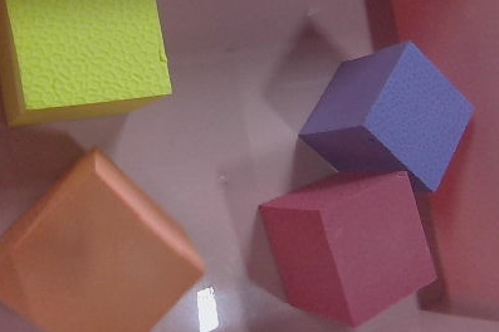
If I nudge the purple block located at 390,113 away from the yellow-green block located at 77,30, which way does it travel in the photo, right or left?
Right
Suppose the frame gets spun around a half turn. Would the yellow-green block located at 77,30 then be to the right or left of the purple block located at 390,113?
Right
